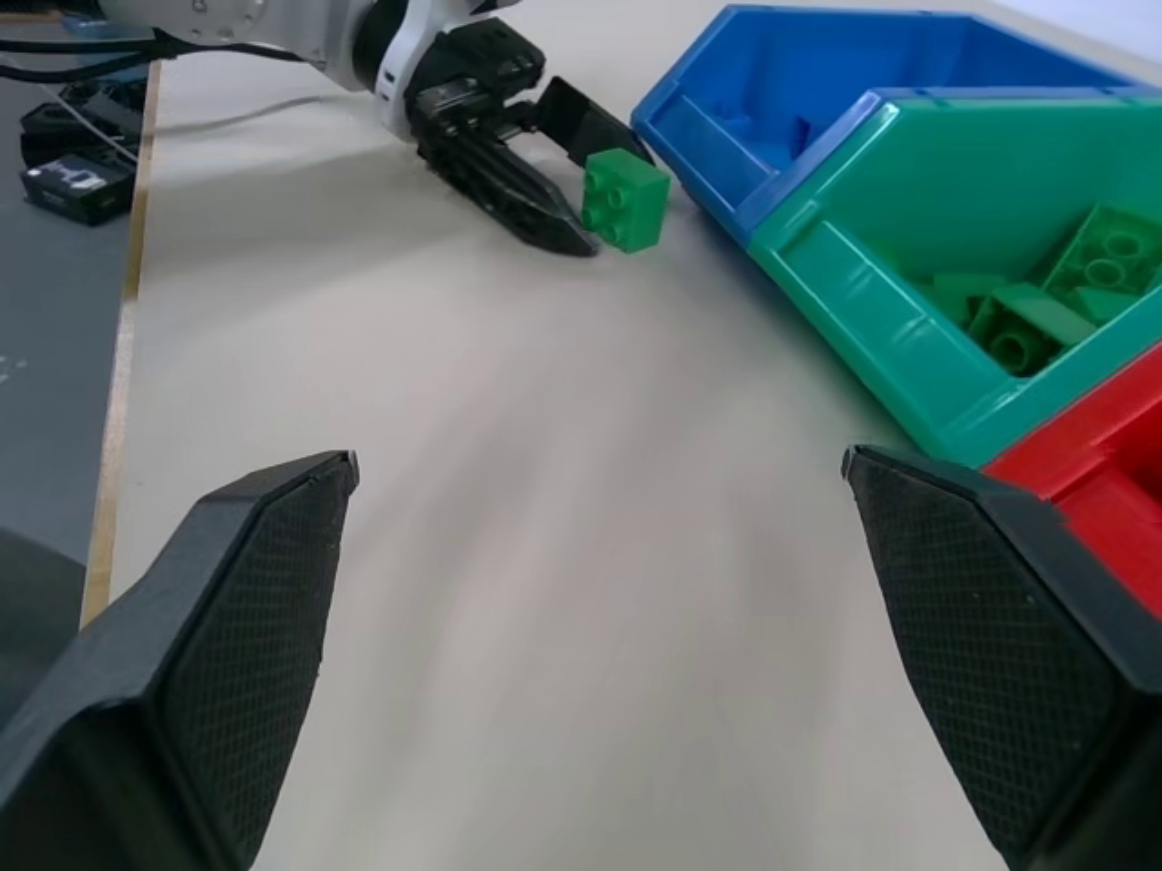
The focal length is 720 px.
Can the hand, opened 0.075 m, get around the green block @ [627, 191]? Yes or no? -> Yes
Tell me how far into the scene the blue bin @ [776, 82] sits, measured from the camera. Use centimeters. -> 33.5
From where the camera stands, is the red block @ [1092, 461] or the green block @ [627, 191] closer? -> red block
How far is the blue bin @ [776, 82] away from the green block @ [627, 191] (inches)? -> 4.5
